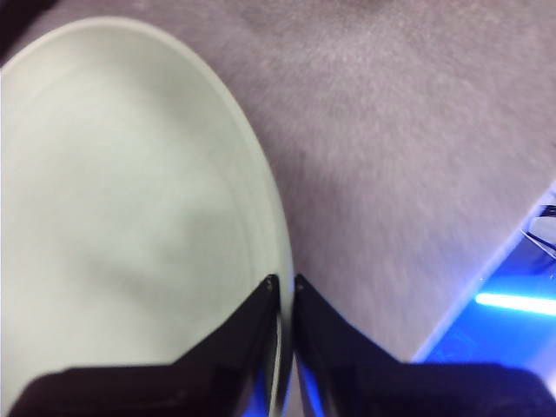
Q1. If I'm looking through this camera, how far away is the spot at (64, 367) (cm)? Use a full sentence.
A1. Seen from the camera, the spot at (64, 367) lies at a depth of 19.1 cm.

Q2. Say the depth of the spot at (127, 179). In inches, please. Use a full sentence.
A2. In camera coordinates, the spot at (127, 179) has a depth of 7.5 in.

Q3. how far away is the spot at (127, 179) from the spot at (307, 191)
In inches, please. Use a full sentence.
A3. The vector from the spot at (307, 191) to the spot at (127, 179) has a length of 3.4 in.

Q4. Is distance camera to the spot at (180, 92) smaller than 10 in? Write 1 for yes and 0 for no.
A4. 1

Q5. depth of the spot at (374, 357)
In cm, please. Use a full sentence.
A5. The spot at (374, 357) appears at a camera distance of 8.0 cm.

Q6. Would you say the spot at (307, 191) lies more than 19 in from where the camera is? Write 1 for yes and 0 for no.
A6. 0

